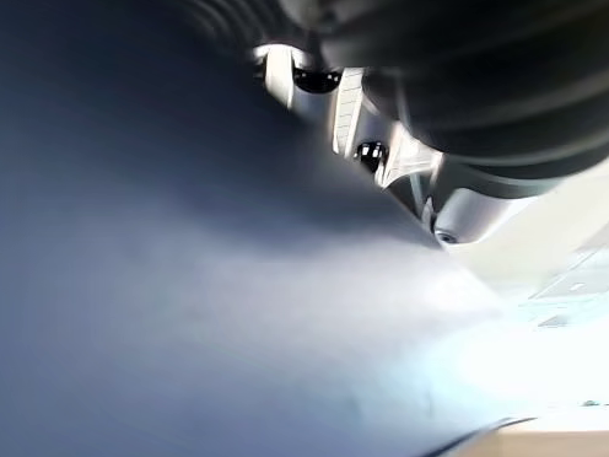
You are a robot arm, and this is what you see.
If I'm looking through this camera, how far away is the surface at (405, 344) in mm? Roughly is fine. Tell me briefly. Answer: Depth: 108mm.
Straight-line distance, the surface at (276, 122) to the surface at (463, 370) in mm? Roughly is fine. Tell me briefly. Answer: About 95mm apart.
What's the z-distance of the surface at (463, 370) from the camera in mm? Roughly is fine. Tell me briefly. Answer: Estimated at 124mm.
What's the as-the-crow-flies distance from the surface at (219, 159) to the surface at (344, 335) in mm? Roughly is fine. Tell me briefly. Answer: ~50mm
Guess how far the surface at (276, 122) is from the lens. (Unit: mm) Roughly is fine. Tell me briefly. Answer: Maybe 93mm.
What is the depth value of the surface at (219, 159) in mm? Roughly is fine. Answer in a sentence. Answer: Its depth is about 79mm.
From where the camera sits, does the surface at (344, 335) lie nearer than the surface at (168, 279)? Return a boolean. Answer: False
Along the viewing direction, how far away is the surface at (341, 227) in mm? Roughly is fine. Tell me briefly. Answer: Estimated at 101mm.
